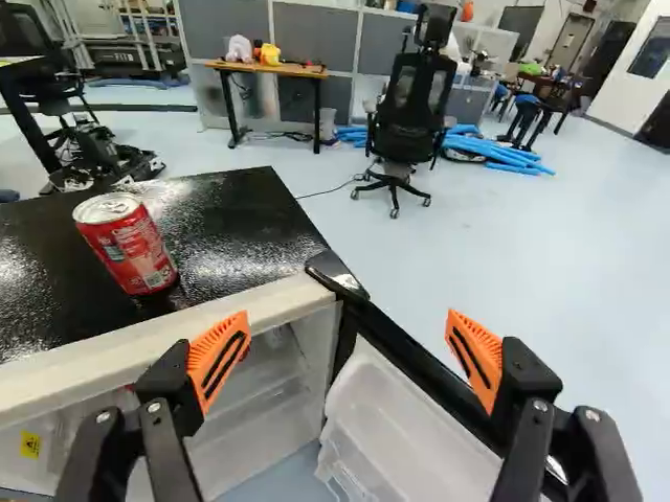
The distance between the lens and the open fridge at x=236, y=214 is forty-two centimetres.
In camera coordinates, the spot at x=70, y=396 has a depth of twenty-two centimetres.
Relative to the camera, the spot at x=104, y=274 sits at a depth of thirty-one centimetres.
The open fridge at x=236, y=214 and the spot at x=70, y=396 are thirty centimetres apart.
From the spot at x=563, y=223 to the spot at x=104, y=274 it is two hundred eighty centimetres.
